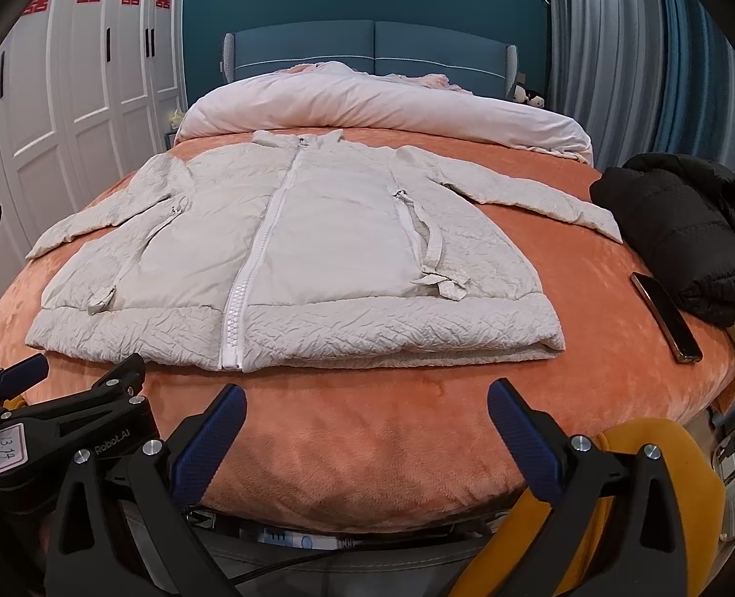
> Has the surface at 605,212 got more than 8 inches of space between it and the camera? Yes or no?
yes
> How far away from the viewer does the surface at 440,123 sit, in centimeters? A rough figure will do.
94 centimeters
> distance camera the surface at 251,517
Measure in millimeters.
175 millimeters
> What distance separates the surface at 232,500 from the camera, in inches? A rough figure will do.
7 inches
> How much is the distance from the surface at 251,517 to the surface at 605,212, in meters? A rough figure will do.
0.82 meters
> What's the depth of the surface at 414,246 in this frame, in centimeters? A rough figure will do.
30 centimeters
